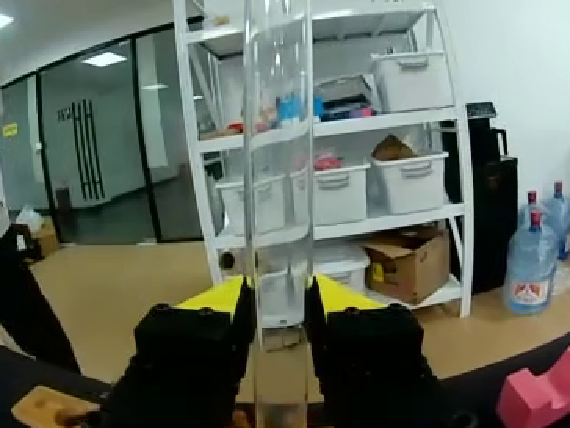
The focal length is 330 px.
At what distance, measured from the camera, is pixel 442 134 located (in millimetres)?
1629

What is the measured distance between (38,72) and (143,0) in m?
1.833

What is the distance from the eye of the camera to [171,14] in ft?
8.601

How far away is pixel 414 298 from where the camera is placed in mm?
1341

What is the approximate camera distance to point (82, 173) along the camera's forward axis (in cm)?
327.6

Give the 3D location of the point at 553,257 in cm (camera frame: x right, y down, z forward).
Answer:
(117.4, 25.5, 110.5)

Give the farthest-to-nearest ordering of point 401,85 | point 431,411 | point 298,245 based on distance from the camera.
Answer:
point 401,85 → point 298,245 → point 431,411

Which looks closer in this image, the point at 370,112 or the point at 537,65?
the point at 370,112

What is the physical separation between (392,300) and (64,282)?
2.475 m

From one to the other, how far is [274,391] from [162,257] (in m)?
2.978

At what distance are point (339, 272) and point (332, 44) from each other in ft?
3.820

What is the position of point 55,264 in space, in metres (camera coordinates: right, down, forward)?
(-2.297, 0.608, 2.749)

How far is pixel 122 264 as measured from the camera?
2.733 meters

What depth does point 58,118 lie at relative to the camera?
314.6 cm

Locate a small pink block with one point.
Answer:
[553, 392]

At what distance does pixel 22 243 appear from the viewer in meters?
2.610

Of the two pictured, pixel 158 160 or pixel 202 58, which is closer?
pixel 202 58

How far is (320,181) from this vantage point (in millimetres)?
1252

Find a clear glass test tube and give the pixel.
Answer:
[279, 154]
